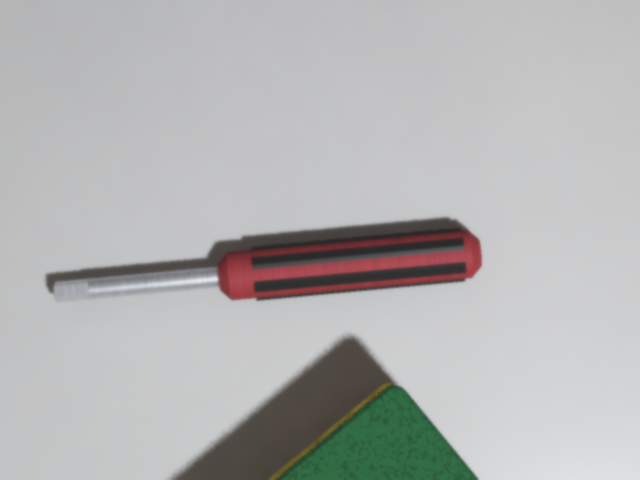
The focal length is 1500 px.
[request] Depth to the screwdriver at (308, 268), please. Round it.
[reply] approx. 0.42 meters
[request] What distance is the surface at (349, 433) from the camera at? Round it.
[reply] approx. 0.39 meters
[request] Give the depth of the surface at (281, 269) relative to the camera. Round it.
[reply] approx. 0.42 meters
